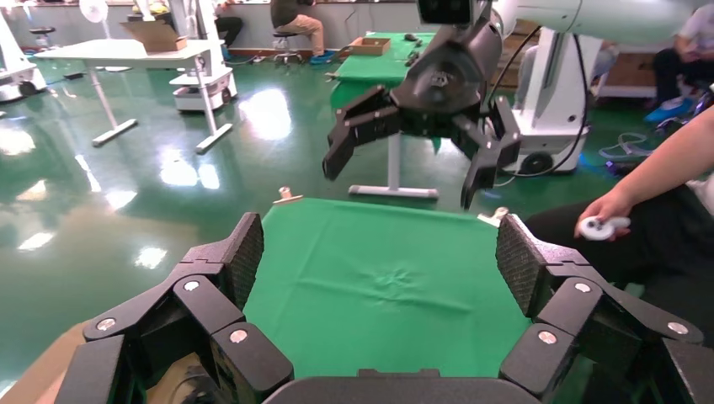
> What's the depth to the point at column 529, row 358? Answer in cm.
Around 7.8 cm.
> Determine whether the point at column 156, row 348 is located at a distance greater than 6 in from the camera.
No.
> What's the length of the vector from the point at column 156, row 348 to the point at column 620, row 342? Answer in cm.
Around 12.4 cm.
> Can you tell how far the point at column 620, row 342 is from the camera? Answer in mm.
Around 97 mm.
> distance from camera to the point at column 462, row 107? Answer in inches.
Around 11.5 in.
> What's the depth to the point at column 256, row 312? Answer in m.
Around 0.597 m.
